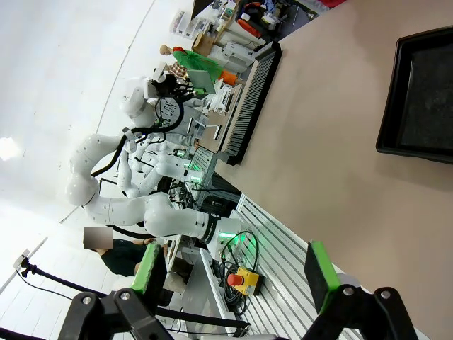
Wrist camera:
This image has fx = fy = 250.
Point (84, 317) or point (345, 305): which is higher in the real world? Point (84, 317).
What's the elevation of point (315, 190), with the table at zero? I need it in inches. 0.0 inches.
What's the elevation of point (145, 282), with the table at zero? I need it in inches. 10.9 inches.
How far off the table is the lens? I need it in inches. 11.4 inches.
